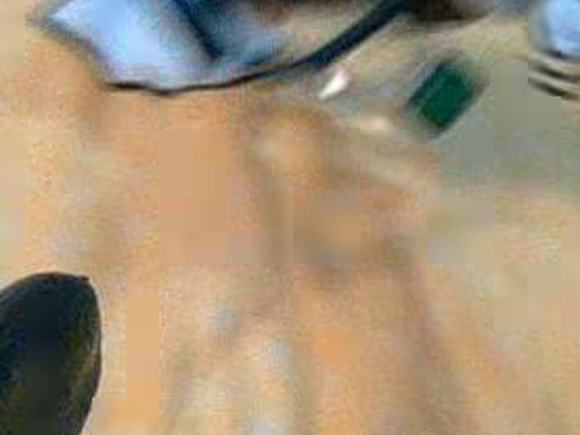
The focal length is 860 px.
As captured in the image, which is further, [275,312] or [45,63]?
[45,63]

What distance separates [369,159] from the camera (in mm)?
340

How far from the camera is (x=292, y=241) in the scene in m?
0.313

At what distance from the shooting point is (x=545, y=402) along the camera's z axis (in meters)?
0.300

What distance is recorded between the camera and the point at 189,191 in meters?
0.324

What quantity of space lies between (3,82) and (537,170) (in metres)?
0.224

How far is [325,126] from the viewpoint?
13.68 inches

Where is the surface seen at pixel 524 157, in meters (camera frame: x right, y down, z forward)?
(0.097, -0.025, 0.353)

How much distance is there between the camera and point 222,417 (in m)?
0.269

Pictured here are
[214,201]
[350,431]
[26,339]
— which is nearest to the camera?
[26,339]

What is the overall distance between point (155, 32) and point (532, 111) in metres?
0.169

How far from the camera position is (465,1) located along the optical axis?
26.7 centimetres

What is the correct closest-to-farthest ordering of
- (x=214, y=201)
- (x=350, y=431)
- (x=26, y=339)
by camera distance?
(x=26, y=339) → (x=350, y=431) → (x=214, y=201)

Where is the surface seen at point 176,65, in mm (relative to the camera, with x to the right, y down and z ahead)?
(-49, -65, 368)

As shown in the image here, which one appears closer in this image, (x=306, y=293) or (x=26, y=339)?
(x=26, y=339)

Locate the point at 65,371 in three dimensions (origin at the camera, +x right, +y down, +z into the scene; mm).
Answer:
(-24, 17, 93)

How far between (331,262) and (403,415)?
0.060 metres

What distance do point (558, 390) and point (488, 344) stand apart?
3.0 centimetres

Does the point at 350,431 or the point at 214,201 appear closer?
the point at 350,431

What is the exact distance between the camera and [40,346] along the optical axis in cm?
8.5

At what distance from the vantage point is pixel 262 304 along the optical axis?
295 millimetres

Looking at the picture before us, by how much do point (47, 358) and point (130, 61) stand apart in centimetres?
29.7

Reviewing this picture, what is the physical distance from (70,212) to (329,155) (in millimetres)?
102
